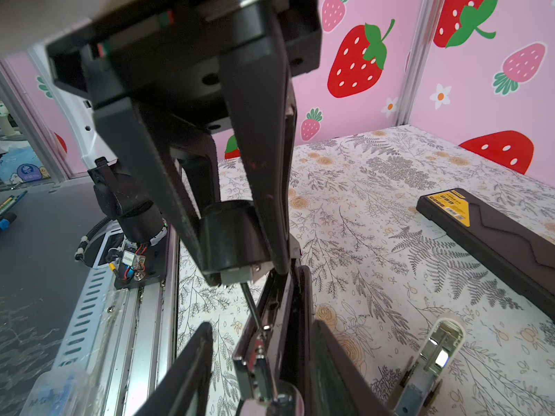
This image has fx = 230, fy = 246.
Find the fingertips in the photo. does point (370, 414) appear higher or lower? lower
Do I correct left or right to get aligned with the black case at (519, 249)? right
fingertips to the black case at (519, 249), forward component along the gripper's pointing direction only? 189 mm
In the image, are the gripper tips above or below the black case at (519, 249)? below
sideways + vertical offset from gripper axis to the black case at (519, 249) 351 mm to the right / 107 mm down
